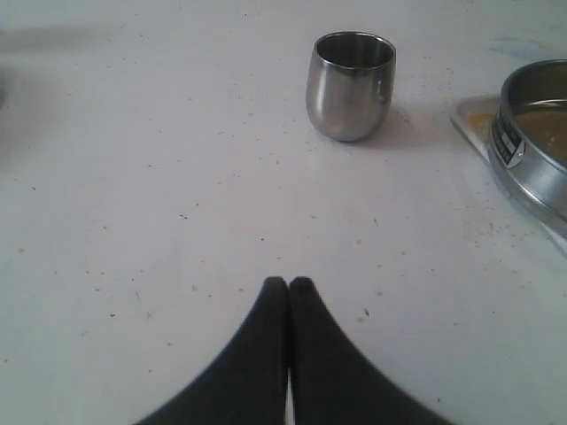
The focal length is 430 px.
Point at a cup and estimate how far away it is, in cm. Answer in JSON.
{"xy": [350, 86], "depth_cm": 36.1}
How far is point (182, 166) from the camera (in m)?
0.373
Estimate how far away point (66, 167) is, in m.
0.370
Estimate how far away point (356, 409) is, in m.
0.062
